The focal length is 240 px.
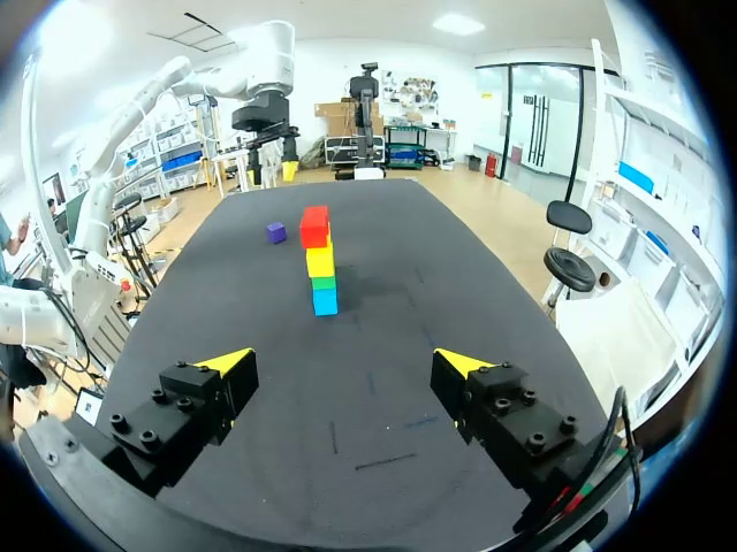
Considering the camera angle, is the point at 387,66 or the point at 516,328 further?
the point at 387,66

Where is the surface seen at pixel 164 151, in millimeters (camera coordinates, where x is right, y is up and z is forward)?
(-3576, 2216, 3173)

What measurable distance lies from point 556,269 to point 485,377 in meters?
1.11

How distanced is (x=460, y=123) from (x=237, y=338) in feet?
17.51

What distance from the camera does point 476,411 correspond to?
0.06m

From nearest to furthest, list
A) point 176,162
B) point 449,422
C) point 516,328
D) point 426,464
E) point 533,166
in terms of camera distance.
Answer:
1. point 426,464
2. point 449,422
3. point 516,328
4. point 533,166
5. point 176,162

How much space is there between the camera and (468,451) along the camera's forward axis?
0.17m

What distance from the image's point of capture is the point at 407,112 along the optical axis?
3829 mm

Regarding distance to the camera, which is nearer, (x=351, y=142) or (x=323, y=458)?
(x=323, y=458)

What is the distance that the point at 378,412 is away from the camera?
0.21m

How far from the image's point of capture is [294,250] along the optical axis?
0.46m

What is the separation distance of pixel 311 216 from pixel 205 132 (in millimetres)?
4530

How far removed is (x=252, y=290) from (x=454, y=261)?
35.1 cm

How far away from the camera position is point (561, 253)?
85.8cm

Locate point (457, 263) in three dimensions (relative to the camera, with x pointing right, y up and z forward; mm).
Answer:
(189, 7, 410)

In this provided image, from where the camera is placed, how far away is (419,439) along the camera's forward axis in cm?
18.4

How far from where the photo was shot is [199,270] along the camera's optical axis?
1.341 ft
